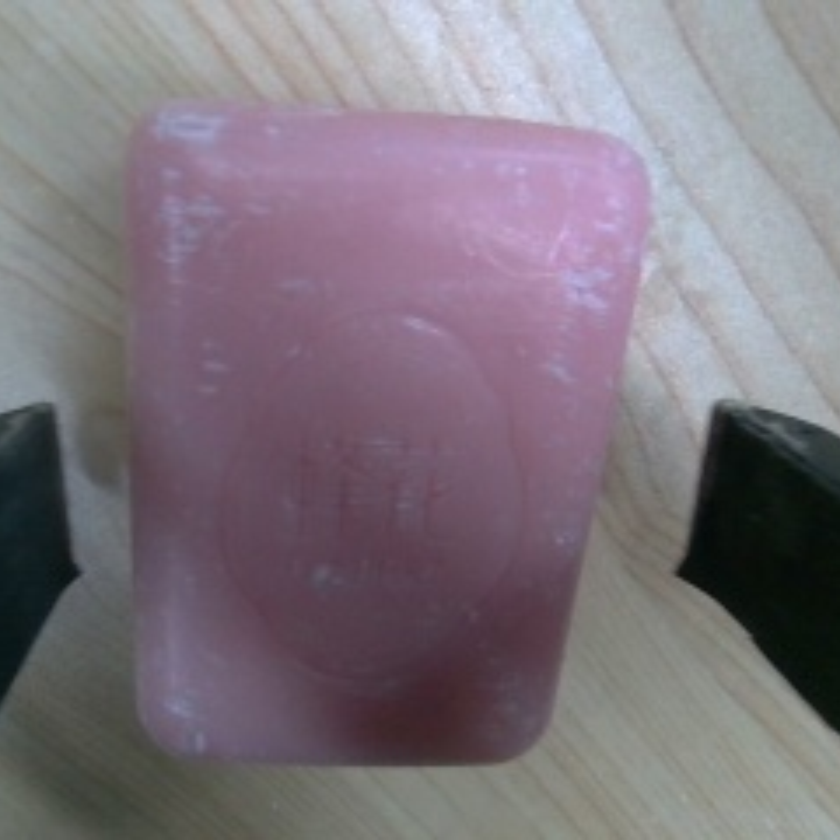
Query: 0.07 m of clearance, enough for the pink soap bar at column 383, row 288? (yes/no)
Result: Yes
